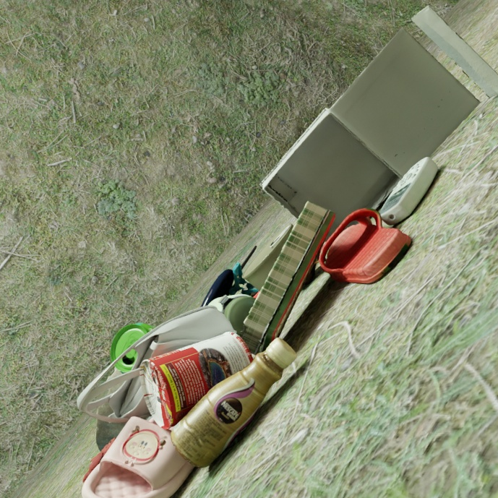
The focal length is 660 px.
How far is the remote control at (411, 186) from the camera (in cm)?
89.7
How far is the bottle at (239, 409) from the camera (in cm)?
74.8
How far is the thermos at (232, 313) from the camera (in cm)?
114.0
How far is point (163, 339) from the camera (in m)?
0.850
